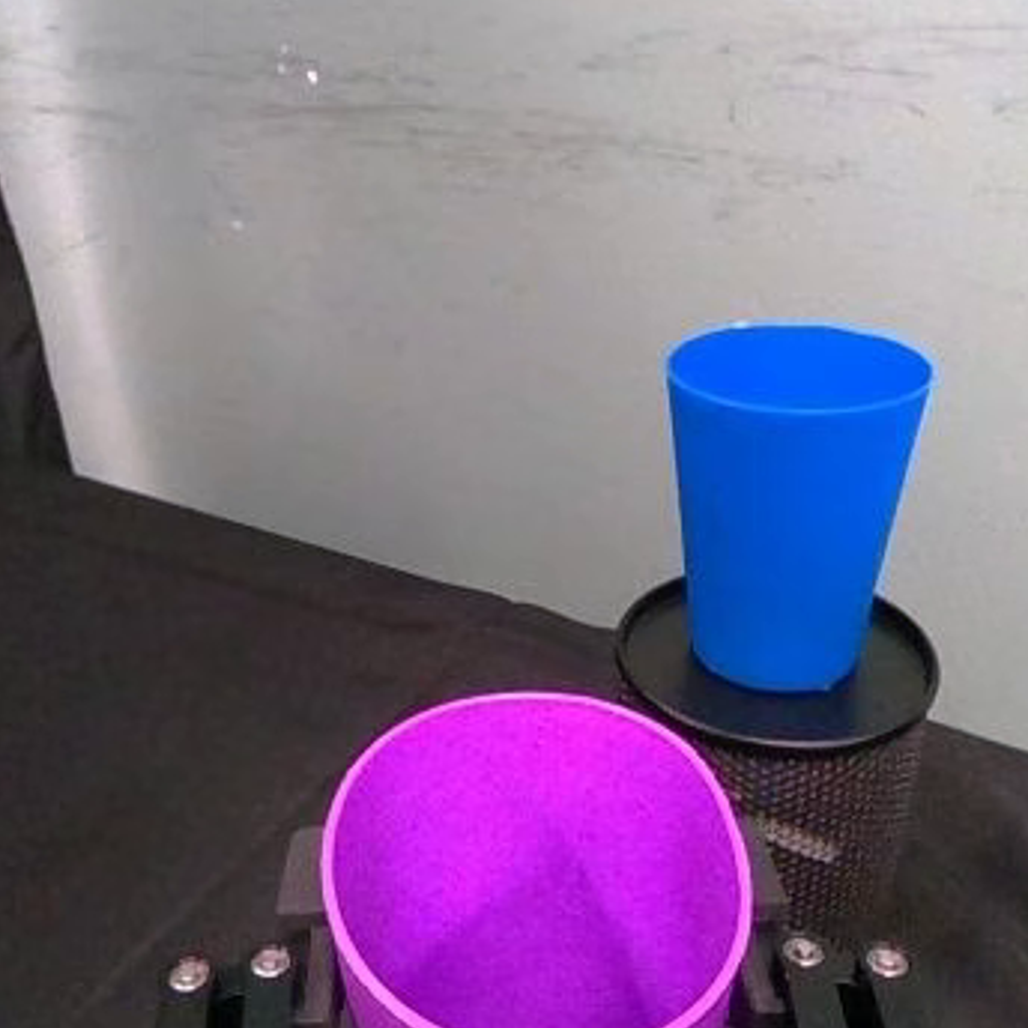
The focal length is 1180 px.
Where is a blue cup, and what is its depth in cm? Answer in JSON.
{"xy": [796, 416], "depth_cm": 26.1}
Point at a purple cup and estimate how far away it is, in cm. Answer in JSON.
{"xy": [539, 889], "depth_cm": 16.9}
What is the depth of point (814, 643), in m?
0.29
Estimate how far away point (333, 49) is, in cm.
80.4
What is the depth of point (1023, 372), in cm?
65.1
